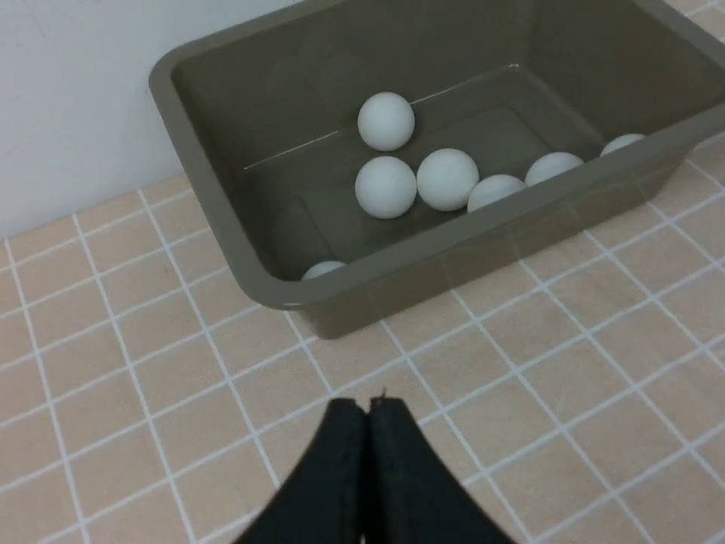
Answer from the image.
Q1. depth of the surface at (724, 521)
A1. ~32.2 cm

Q2. Depth difference? the surface at (292, 94) vs. the surface at (292, 483).
A2. ~38.9 cm

Q3. Where along the depth axis is the surface at (8, 384), counting from the camera?
A3. ~39.9 cm

